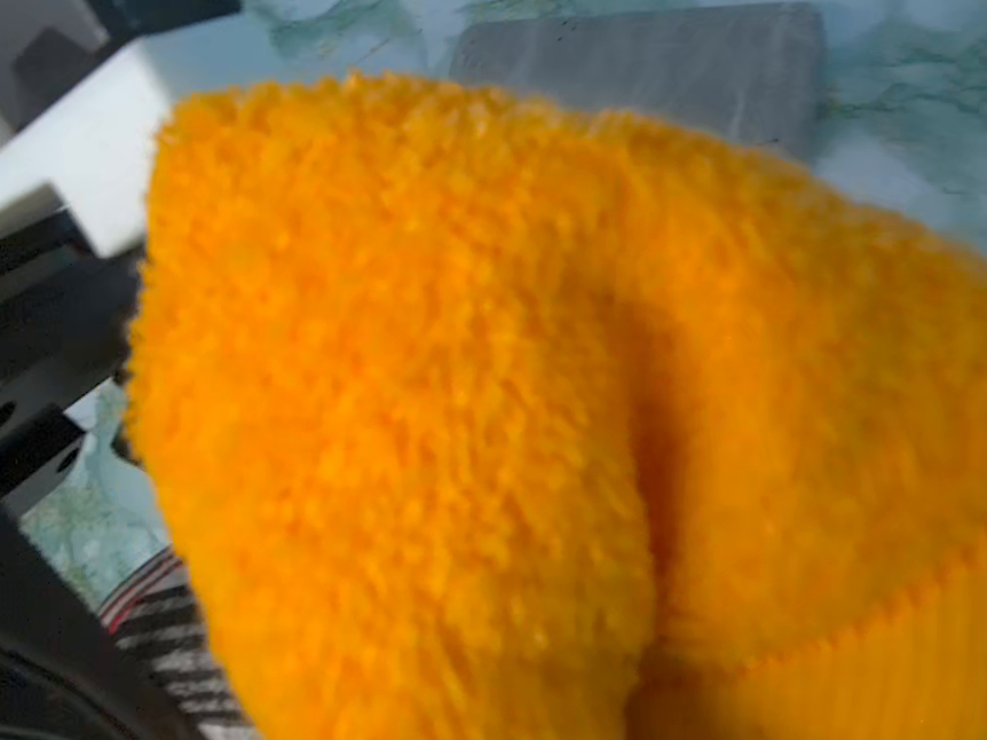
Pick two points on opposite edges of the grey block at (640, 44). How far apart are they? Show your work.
Physical span ~ 12.7 cm
Edges: (530, 20), (821, 85)
Apparent span = sqrt((821 - 530)**2 + (85 - 20)**2) = 298 px
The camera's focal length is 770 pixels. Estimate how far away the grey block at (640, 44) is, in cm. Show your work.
Depth = focal length * physical span / apparent span = 770 * 12.7 / 298 = 32.8 cm
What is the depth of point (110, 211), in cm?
11.4
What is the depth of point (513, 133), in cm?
6.0
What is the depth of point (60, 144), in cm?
11.3
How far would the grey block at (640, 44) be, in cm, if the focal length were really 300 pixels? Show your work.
Depth = focal length * physical span / apparent span = 300 * 12.7 / 298 = 12.8 cm
